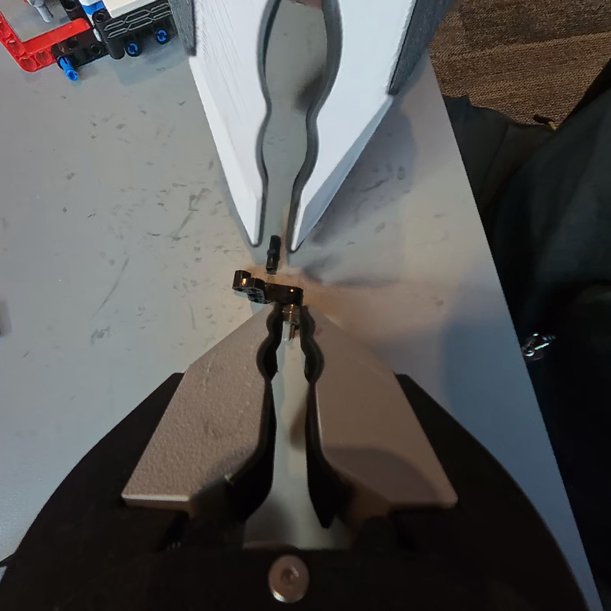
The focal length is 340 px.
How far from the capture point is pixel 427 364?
0.153 metres

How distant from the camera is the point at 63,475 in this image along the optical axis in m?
0.128

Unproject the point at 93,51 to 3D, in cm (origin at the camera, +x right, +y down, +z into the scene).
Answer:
(-10.7, -12.4, 17.9)

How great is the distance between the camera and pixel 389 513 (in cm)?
5.9

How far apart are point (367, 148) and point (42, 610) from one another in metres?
0.195

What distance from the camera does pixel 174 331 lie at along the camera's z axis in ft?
0.487

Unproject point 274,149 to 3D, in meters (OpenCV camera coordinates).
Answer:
(-0.016, -0.075, 0.176)

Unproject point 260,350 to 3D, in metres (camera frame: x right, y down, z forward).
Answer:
(-0.014, 0.015, 0.103)

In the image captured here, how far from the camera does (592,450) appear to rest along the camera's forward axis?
15.3cm

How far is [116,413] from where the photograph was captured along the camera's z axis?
137mm

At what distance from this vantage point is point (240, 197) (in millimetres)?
136

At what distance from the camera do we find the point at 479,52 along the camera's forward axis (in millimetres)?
1102

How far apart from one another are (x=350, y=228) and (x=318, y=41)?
4.14 inches

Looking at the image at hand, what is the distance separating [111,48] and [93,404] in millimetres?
163

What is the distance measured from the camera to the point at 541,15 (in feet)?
3.788
